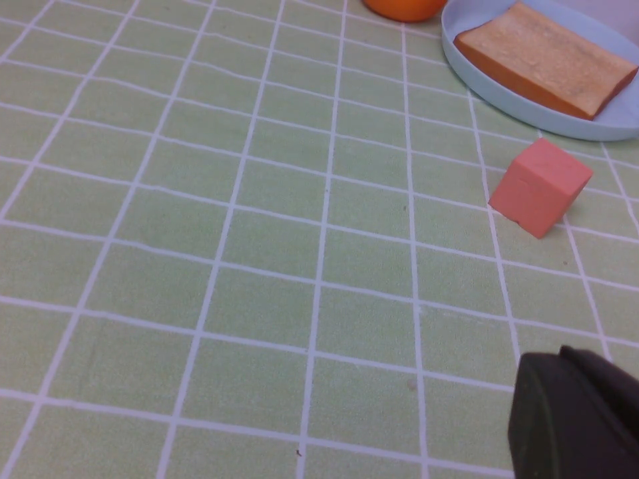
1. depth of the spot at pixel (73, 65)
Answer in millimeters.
approx. 350 millimeters
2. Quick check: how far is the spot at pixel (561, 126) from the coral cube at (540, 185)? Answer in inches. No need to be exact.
approx. 4 inches
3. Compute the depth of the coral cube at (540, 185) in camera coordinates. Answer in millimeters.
approx. 319 millimeters
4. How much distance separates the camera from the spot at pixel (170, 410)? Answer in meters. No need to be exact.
approx. 0.22 meters
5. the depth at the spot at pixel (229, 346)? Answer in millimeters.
approx. 243 millimeters
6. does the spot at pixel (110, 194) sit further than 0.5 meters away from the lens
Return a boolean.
false
